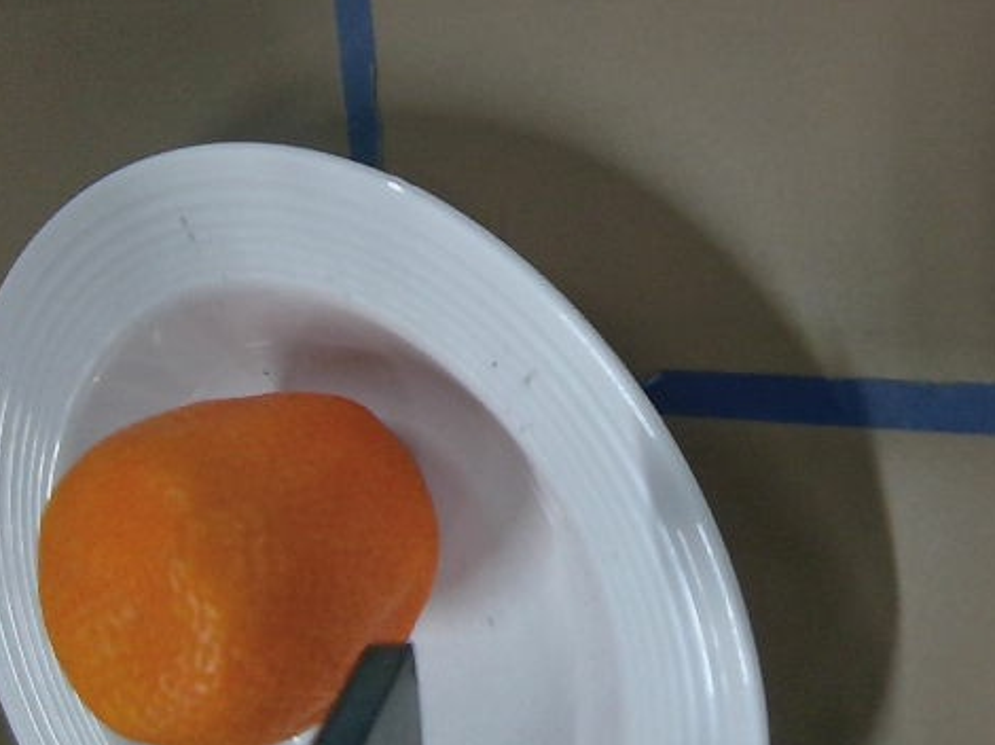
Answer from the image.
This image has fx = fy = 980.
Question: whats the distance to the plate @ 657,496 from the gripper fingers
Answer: 2.8 cm.

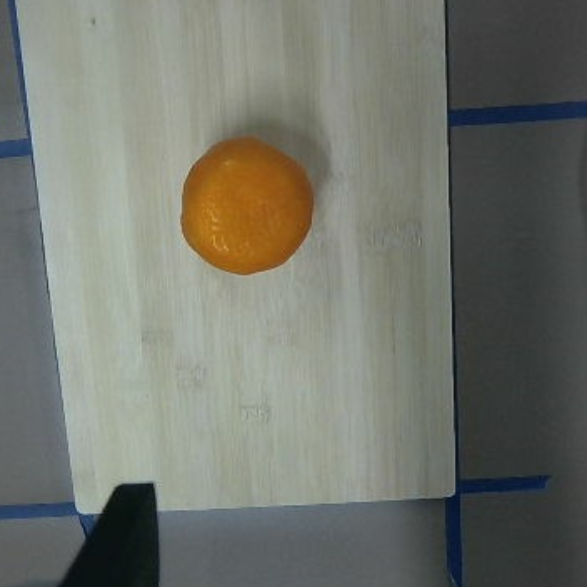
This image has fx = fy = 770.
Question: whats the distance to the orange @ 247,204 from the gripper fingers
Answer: 24.6 cm.

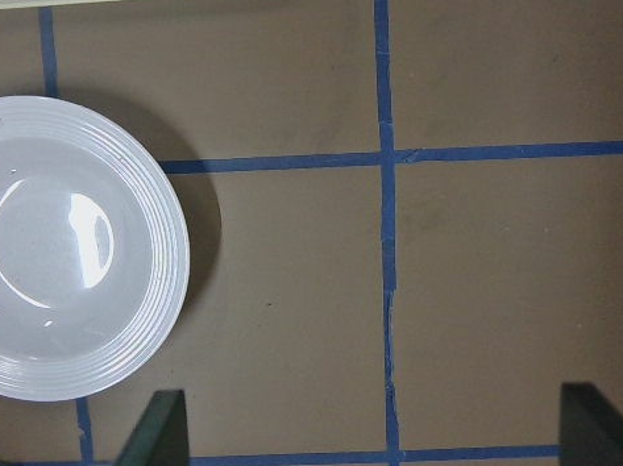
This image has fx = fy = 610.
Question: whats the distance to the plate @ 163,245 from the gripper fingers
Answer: 30.5 cm.

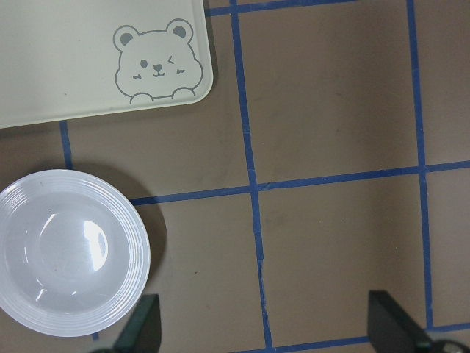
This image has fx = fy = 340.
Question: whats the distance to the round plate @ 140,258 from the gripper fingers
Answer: 32.5 cm.

